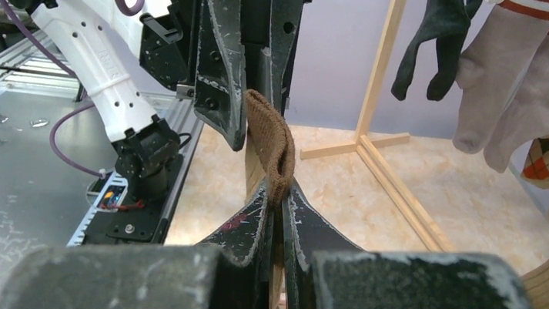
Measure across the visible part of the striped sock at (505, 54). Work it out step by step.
Actual span ≈ 7.4 cm
Edges: (476, 38), (524, 65)
Span in the image = √((524 − 476)² + (65 − 38)²) = 55 px
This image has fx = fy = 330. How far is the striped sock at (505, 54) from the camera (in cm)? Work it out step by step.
Distance from the camera = focal length × actual span ÷ span in the image = 330 × 7.4 ÷ 55 = 44.4 cm
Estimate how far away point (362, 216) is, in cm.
60.2
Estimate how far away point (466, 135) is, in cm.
53.4
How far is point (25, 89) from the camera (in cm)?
77.8
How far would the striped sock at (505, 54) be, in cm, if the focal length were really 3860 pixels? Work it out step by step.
Distance from the camera = focal length × actual span ÷ span in the image = 3860 × 7.4 ÷ 55 = 519.3 cm
